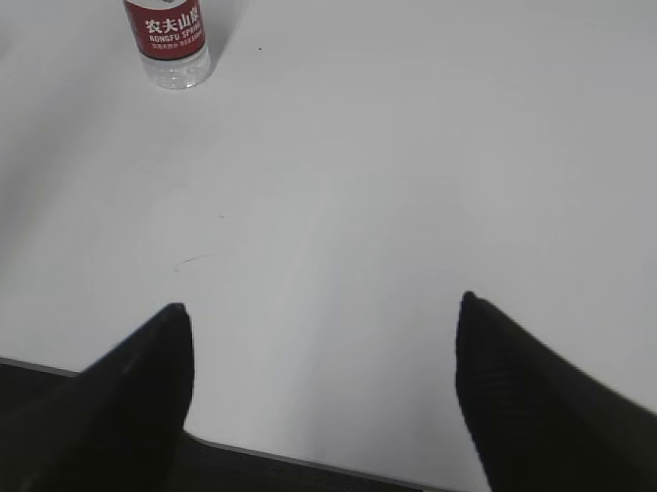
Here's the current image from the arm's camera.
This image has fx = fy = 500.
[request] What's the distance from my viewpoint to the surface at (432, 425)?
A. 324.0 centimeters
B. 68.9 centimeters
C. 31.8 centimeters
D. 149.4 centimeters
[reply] C. 31.8 centimeters
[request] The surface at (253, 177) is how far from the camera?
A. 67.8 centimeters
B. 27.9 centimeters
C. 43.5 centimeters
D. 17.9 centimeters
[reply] C. 43.5 centimeters
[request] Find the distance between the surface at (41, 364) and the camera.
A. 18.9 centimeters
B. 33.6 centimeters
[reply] B. 33.6 centimeters
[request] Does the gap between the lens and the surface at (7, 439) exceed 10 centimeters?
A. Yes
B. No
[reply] B. No
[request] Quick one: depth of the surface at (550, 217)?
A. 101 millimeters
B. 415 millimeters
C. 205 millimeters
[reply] B. 415 millimeters
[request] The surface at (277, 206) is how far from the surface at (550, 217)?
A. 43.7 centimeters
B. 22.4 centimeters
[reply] B. 22.4 centimeters
